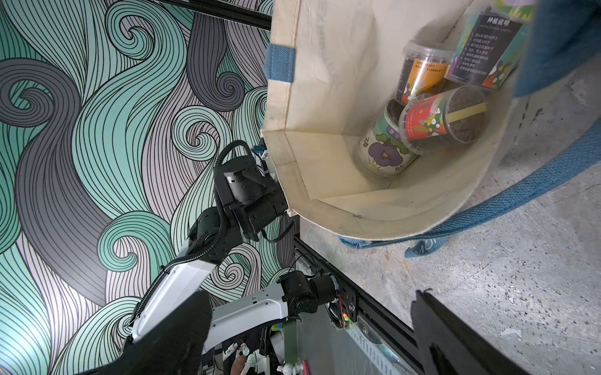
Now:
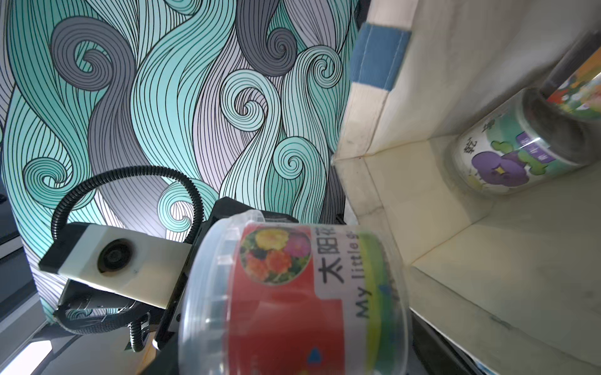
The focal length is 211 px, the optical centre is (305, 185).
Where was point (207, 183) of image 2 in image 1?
[157, 215]
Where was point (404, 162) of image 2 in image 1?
[319, 155]
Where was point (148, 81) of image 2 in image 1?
[93, 117]
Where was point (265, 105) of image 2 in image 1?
[217, 136]
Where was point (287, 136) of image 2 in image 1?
hidden
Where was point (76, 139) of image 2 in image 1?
[1, 179]
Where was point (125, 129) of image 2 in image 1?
[63, 164]
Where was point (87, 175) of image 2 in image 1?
[9, 216]
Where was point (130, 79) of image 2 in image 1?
[74, 116]
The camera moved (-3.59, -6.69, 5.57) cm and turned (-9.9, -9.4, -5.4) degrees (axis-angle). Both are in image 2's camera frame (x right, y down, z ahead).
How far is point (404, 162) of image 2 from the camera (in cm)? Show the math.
In image 1: (319, 155)
Lens distortion: small
With the camera's turn undone = (319, 155) rotated by (9.9, 9.4, 5.4) degrees = (361, 118)
Parallax in y = 118 - 162 = -44 px
Pixels from centre = 118 - 185 = -67 px
Depth = (focal length * move down - pixels from centre * move ahead) / parallax = (211 * (-6.69) - (-67) * 5.57) / (-44) = (-1411.59 - (-373.19)) / (-44) = -1038.4 / (-44) = 23.6 cm
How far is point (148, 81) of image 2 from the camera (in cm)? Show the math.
In image 1: (93, 117)
Lens distortion: small, but non-square pixels can throw off triangulation
Estimated depth: about 56.9 cm
